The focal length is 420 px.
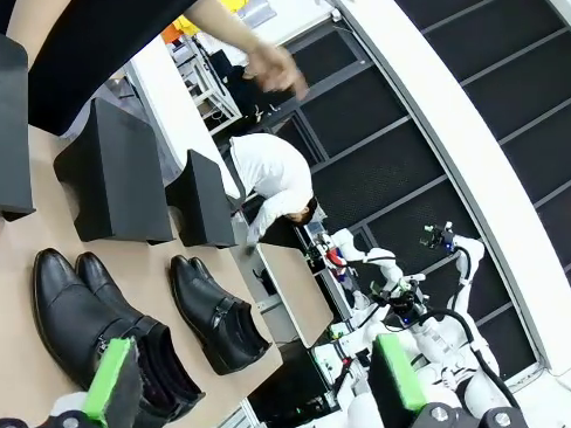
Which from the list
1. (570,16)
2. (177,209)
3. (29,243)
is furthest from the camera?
(570,16)

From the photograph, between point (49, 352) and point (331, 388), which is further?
point (331, 388)

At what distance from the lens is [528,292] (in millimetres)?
3836

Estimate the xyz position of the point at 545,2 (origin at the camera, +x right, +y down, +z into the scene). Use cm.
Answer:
(325.7, -261.9, 409.9)

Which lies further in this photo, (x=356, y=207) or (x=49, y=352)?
(x=356, y=207)

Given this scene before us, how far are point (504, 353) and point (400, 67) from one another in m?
3.42

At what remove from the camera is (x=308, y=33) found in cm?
523.1

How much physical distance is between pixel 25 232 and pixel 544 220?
4.60 metres

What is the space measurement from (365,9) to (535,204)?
3.03 m

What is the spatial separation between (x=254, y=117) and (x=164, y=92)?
382.8 centimetres

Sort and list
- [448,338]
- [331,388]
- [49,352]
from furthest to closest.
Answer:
[331,388]
[448,338]
[49,352]

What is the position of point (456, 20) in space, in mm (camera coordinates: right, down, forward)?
(2082, -2324, 4464)

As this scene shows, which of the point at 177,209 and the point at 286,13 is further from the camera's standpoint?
the point at 286,13

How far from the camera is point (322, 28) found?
518.3 centimetres

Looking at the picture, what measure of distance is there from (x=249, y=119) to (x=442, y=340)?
4553 millimetres

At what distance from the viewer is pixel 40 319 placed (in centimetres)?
44.3

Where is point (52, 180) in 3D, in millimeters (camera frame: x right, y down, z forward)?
(-383, -58, 626)

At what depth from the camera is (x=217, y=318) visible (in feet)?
2.67

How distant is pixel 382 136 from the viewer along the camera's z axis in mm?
4878

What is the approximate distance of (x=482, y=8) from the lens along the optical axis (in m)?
4.37

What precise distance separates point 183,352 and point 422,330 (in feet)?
2.51

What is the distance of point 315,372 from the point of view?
2035mm

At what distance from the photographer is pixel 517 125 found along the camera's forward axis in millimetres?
4114
